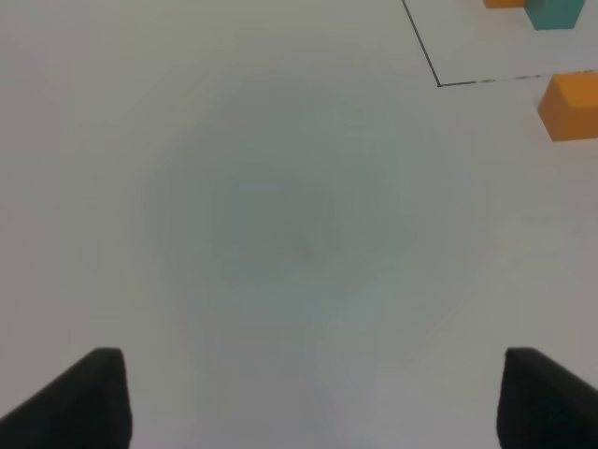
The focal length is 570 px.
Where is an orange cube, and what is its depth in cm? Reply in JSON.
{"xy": [572, 106], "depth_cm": 46.1}
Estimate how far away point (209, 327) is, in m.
0.382
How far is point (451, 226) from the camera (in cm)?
43.3
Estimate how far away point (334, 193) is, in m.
0.451
